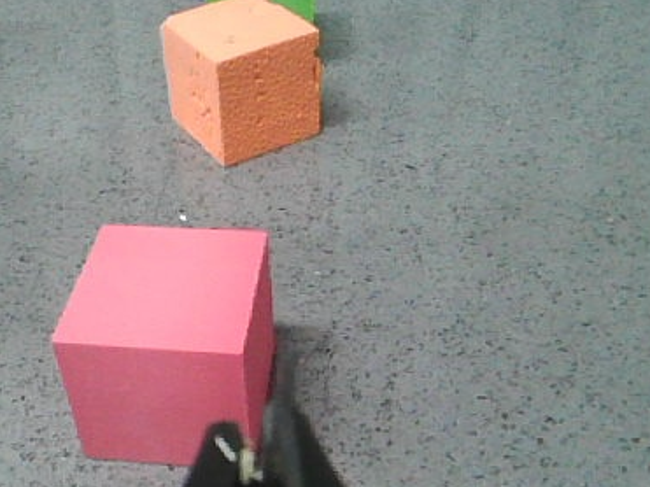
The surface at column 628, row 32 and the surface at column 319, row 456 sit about 51.2 centimeters from each other.
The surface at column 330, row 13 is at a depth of 58.5 centimeters.
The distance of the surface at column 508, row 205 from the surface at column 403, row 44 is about 17.4 centimeters.
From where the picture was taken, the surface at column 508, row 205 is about 41.6 centimeters away.
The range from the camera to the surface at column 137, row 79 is 51.8 centimeters.
